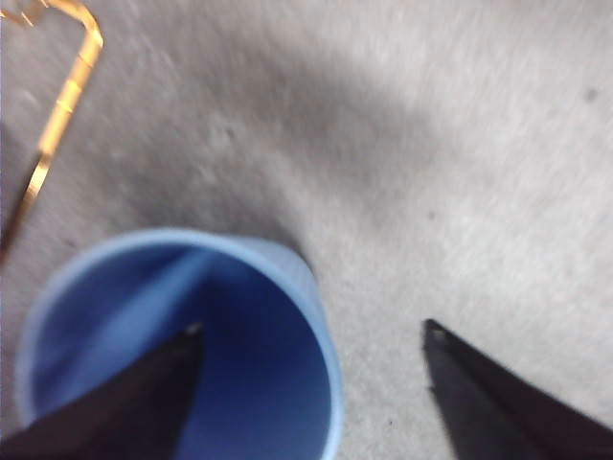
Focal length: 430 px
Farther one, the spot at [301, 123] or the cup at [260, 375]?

spot at [301, 123]

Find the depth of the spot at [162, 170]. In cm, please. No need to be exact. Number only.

22

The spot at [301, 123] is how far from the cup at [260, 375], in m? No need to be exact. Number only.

0.11

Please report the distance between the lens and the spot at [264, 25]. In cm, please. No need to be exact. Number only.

20

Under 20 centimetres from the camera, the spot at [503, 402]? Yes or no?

Yes.

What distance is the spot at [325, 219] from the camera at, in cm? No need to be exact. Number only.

21

